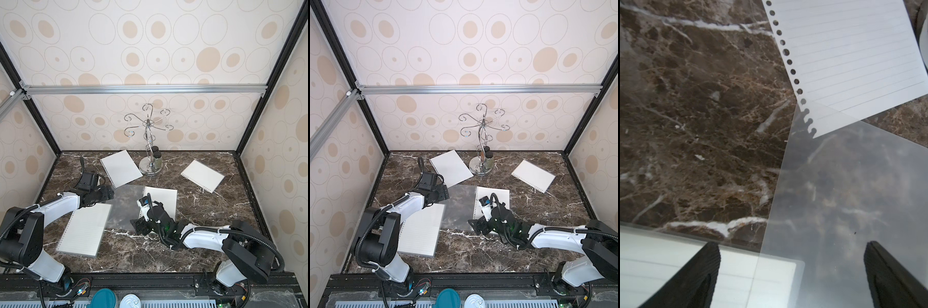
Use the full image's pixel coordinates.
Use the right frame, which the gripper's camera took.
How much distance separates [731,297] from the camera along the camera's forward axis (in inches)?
5.33

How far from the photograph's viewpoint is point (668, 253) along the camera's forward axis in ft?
0.430

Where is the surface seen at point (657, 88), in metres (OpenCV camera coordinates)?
(-0.090, -0.048, 0.145)

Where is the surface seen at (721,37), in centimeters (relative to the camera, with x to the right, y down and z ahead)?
(-4.5, -9.6, 15.7)

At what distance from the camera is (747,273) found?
0.138m

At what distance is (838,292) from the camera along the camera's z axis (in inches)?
6.03

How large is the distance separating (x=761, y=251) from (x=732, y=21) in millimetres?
191

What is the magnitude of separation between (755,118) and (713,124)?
0.035m

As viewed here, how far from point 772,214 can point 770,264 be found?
0.037 m

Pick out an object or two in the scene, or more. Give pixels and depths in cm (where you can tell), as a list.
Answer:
- closed notebook (626,261): 12.8 cm
- clear grey cover (847,199)

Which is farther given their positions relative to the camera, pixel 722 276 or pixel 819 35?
pixel 819 35

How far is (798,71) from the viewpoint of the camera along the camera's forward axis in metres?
0.167

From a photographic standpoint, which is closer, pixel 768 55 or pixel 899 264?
pixel 899 264

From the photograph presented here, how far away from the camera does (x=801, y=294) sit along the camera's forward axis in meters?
0.147

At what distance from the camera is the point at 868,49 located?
18.4 cm

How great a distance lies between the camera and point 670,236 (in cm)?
13.5

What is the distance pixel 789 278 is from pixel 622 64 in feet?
0.672

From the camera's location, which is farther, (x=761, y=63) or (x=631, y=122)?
(x=761, y=63)
